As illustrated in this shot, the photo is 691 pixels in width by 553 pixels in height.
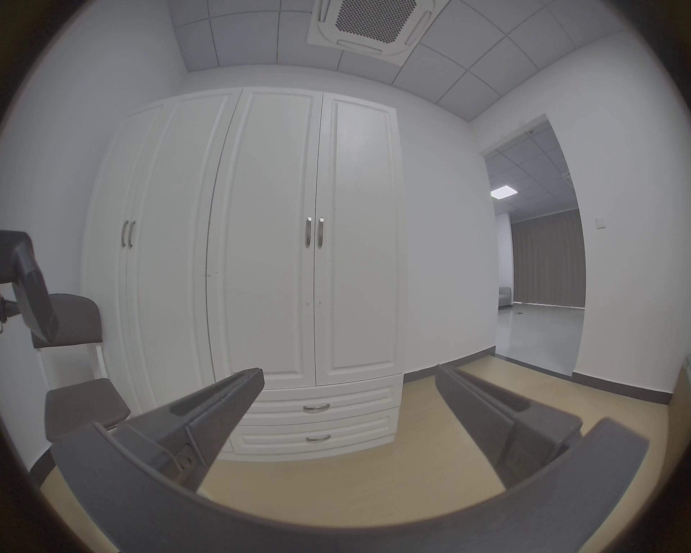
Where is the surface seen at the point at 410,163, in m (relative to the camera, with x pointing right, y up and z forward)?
(0.569, 0.993, 1.433)

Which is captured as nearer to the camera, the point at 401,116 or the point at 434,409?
the point at 434,409

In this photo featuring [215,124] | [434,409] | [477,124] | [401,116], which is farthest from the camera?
[477,124]

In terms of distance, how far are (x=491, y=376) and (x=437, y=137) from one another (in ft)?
7.813

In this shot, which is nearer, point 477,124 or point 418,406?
point 418,406

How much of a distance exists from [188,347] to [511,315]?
5.389 metres

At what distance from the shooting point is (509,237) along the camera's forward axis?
4.398m

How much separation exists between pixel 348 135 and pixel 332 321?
809 millimetres

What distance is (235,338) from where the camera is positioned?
60.3 cm

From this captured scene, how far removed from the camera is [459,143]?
5.450 feet

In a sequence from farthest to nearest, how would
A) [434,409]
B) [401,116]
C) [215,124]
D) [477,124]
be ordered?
[477,124] > [401,116] > [434,409] > [215,124]

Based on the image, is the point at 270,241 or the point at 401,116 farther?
the point at 401,116

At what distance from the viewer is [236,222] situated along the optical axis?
60.7 centimetres

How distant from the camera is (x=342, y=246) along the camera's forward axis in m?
0.711

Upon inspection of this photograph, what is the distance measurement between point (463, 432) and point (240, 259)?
4.628 feet

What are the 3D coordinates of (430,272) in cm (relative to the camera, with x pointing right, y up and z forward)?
(71.3, 3.8, 146.9)

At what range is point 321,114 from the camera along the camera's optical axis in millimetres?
685

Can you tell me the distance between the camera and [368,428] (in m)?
0.736

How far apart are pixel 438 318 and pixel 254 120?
181.3 cm

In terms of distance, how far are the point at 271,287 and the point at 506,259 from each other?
21.217 feet

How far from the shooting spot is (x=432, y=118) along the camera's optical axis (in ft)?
5.143

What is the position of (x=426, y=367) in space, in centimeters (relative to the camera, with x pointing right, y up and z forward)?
(71.2, -78.8, 146.5)

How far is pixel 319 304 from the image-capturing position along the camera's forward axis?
2.253 ft
